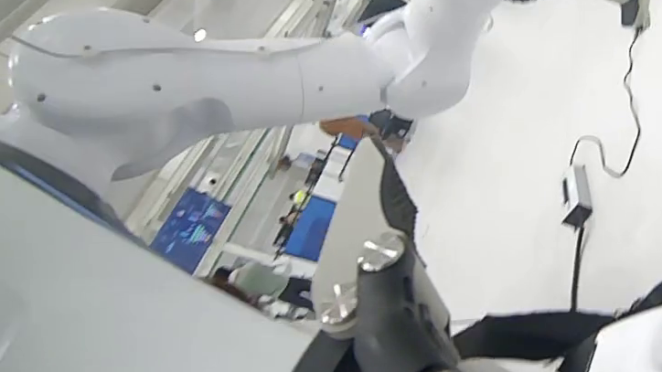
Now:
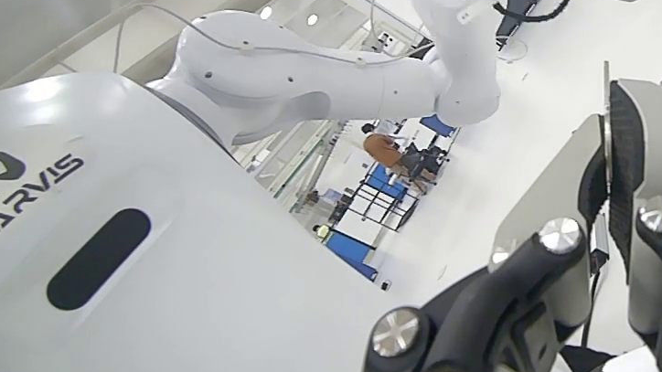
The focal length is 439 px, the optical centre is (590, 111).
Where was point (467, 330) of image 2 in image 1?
on the gripper
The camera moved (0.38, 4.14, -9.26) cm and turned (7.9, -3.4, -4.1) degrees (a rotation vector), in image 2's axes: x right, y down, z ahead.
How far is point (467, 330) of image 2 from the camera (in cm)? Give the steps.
Same point in image 1: it moves with the camera, so can't triangulate
Depth by eye ~ 6.7 cm
